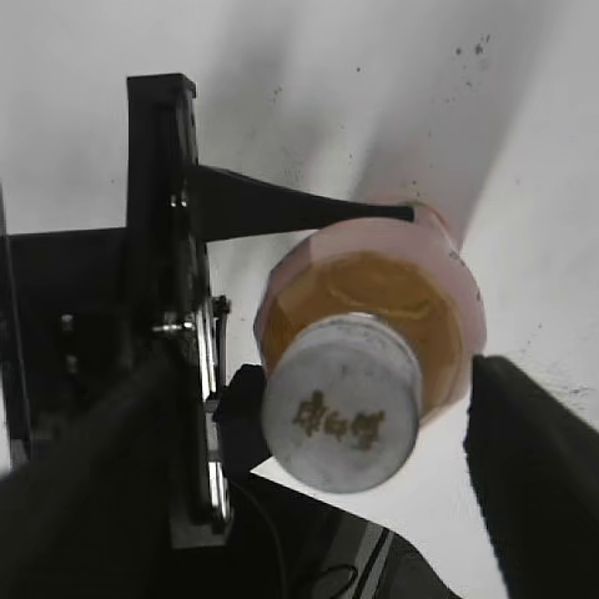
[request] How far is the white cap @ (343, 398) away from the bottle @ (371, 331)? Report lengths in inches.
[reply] Approx. 0.6 inches
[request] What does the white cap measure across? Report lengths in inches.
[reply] Approx. 1.2 inches
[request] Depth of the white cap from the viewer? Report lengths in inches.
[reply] Approx. 4.4 inches
